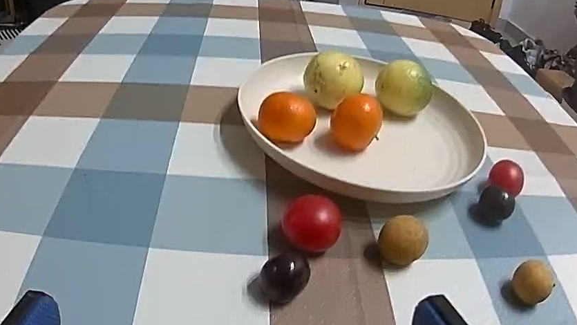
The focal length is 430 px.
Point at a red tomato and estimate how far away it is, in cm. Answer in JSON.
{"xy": [310, 223], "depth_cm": 22.0}
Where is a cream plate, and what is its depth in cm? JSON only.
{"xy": [421, 158], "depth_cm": 30.4}
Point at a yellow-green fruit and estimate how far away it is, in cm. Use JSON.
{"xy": [403, 239], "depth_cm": 21.4}
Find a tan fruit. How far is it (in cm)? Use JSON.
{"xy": [533, 280], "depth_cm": 19.3}
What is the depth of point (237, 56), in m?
0.440
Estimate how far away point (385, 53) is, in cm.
48.1
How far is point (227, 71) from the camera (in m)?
0.409
